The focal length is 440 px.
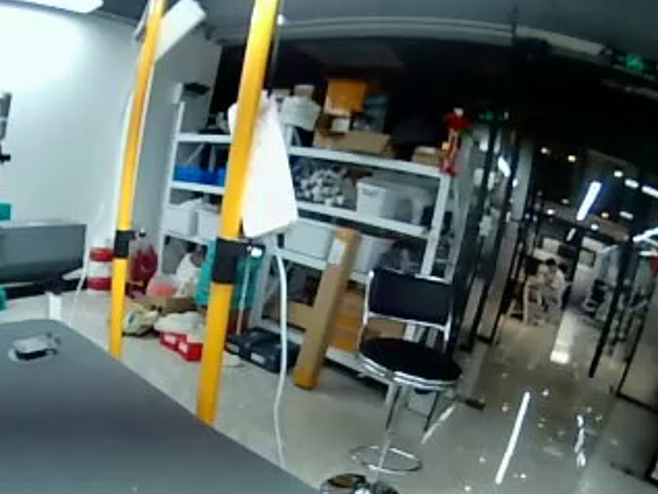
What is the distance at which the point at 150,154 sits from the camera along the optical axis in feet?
11.367

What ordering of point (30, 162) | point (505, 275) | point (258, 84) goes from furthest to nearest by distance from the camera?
point (505, 275), point (30, 162), point (258, 84)

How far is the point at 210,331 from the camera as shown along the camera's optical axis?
0.735m

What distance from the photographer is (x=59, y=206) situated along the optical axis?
3012mm

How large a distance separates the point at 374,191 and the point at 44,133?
8.186 feet

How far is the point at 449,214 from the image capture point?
261.1 centimetres

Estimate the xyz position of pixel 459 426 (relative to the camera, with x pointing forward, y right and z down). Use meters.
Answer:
(2.410, 0.828, 1.045)

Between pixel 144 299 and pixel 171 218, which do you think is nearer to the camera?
pixel 144 299

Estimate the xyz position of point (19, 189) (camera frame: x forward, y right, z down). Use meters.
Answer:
(2.682, -2.274, -0.566)

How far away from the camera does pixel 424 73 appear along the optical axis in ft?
11.688

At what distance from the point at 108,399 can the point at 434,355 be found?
47.38 inches

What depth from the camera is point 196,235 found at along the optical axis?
11.091 feet

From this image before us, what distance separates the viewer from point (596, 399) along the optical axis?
3.583m

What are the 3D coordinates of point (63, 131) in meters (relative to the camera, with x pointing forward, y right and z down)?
(2.937, -2.035, -1.038)

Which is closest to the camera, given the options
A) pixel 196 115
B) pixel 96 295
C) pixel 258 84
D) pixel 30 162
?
pixel 258 84

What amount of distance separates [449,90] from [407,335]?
7.585 feet

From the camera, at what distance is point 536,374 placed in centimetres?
391.3

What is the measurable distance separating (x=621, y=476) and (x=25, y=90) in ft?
16.384

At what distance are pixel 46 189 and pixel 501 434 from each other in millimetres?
3716

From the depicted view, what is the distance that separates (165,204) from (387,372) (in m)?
2.896

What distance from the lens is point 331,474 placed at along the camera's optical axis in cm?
168.7

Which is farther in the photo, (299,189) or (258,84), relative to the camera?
(299,189)

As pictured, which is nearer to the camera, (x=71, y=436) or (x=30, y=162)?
(x=71, y=436)
